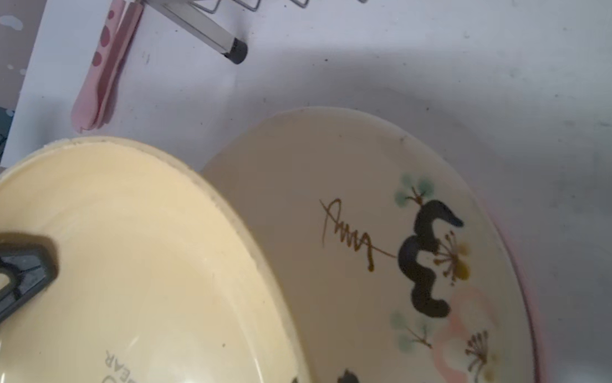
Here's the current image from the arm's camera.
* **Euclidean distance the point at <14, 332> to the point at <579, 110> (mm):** 257
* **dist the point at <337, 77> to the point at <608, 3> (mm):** 133
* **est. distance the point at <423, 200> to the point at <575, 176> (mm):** 63
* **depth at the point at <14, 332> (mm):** 169
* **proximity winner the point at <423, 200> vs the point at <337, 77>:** point at <423, 200>
